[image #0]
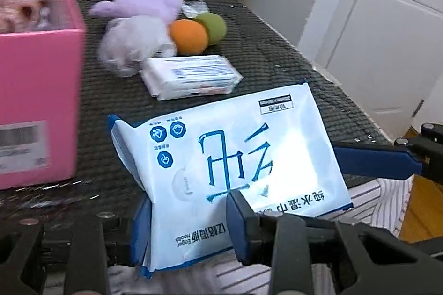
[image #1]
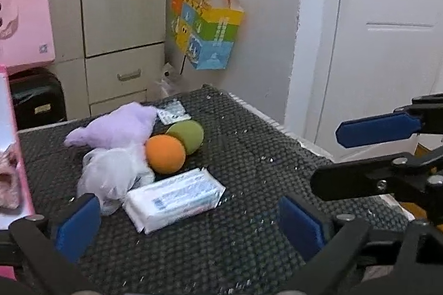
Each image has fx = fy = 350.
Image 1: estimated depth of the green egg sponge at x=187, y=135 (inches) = 16
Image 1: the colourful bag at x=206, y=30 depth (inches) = 38
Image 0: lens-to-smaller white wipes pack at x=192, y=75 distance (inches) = 13
